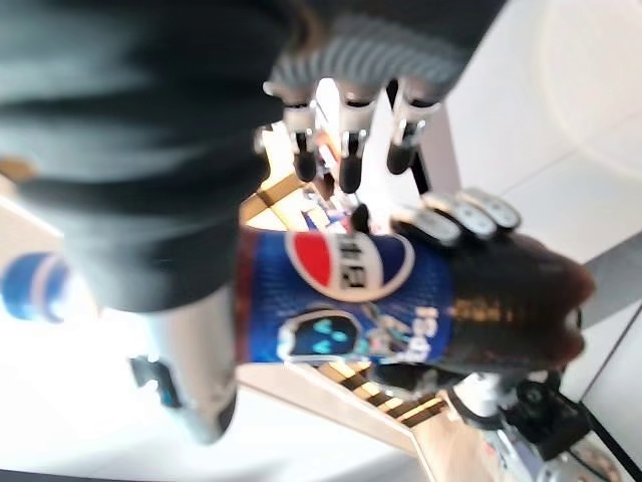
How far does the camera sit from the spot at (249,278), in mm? 116 millimetres
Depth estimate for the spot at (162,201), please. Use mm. 55 millimetres
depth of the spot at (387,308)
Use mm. 123 millimetres
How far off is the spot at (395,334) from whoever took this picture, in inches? 4.9 inches
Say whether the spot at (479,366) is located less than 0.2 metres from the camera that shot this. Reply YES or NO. YES
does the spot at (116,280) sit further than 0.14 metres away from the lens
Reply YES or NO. NO
